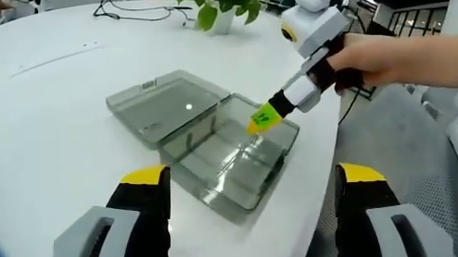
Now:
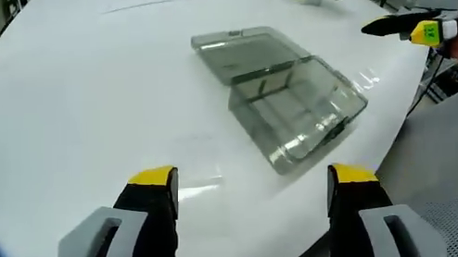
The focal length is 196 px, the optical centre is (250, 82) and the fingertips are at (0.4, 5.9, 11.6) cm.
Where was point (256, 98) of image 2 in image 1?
[186, 153]
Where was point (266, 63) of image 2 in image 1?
[190, 115]
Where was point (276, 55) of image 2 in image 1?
[197, 103]
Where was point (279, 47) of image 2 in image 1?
[197, 92]
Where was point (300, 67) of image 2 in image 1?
[223, 109]
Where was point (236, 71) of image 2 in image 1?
[160, 131]
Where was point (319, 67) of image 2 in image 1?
[241, 104]
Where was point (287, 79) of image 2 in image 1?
[212, 124]
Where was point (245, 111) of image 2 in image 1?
[180, 172]
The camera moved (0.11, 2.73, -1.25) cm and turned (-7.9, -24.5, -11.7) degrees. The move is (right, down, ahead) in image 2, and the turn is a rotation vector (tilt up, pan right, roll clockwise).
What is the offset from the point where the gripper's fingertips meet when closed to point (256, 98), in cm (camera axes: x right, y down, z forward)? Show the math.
Match in image 1: (186, 153)
Lens distortion: too large to triangulate
Estimated depth ≈ 26.4 cm
Right of the camera = (x − centre x) × depth ÷ focal length = (256 − 250) × 26.4 ÷ 196 = 0.8 cm
Down from the camera = (y − centre y) × depth ÷ focal length = (98 − 82) × 26.4 ÷ 196 = 2.2 cm
From the fingertips = (right, down, depth) − fingertips = (0.8, 2.2, 26.4) − (0.4, 5.9, 11.6) = (0.4, -3.7, 14.8) cm
Between the fingers? no
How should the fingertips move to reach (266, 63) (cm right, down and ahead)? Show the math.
Match in image 1: (190, 115)
Lens distortion: too large to triangulate
Estimated depth ≈ 28.8 cm
Right of the camera = (x − centre x) × depth ÷ focal length = (266 − 250) × 28.8 ÷ 196 = 2.4 cm
Down from the camera = (y − centre y) × depth ÷ focal length = (63 − 82) × 28.8 ÷ 196 = -2.8 cm
From the fingertips = (right, down, depth) − fingertips = (2.4, -2.8, 28.8) − (0.4, 5.9, 11.6) = (2.0, -8.7, 17.2) cm
Between the fingers? no
